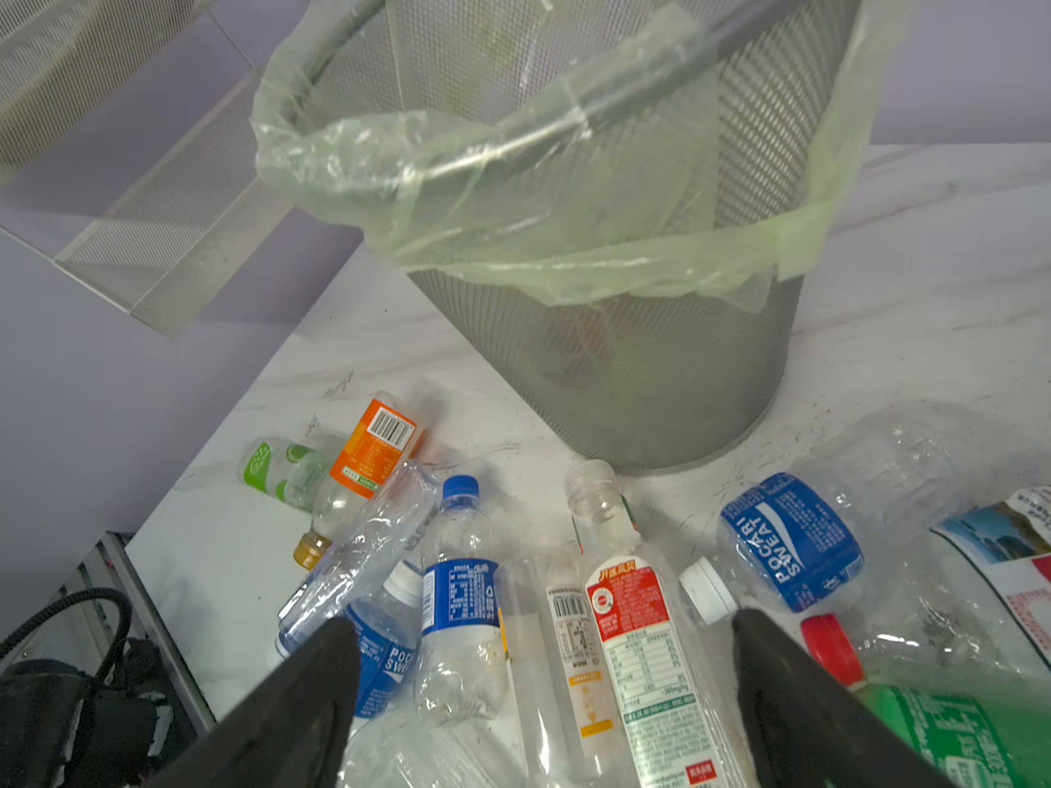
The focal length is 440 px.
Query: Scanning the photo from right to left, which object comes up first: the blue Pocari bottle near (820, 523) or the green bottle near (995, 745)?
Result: The green bottle
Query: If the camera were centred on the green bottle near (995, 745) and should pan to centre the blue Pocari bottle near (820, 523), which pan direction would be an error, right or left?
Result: Right
